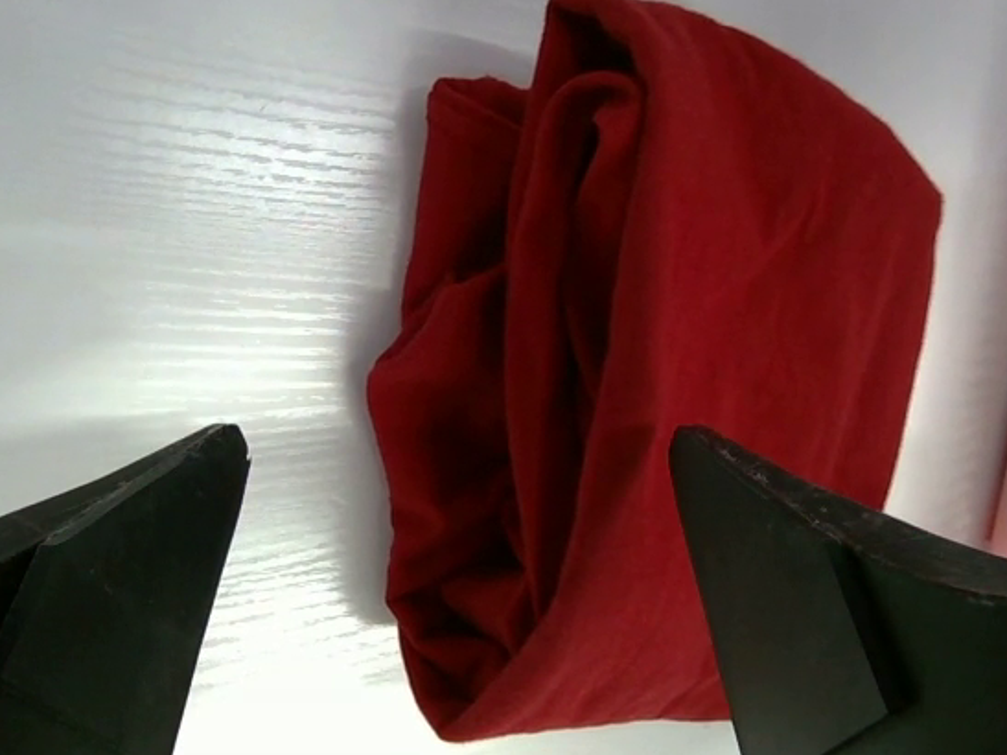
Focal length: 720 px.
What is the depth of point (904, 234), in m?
0.196
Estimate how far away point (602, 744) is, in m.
0.269
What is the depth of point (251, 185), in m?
0.179
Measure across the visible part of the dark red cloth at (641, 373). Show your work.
Actual size: about 18.1 cm
Opposite edges: (567, 727), (716, 24)
Size in pixels = sqrt((716 - 567)^2 + (727 - 24)^2) = 719 px
